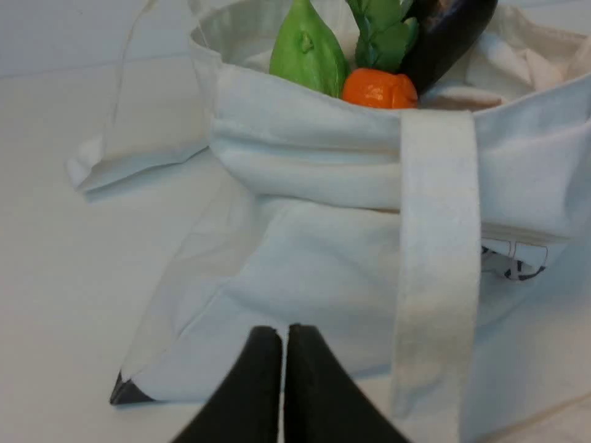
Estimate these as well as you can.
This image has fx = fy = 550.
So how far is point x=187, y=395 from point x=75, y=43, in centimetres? The distance is about 41.8 cm.
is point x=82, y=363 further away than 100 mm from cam yep
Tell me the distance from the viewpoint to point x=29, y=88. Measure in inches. Estimated at 20.7 in.
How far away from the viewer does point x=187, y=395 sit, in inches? Approximately 10.0 in.
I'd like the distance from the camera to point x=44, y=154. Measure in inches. About 17.3 in from the camera.
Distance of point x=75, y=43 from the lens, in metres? I'd estimate 0.541 m.
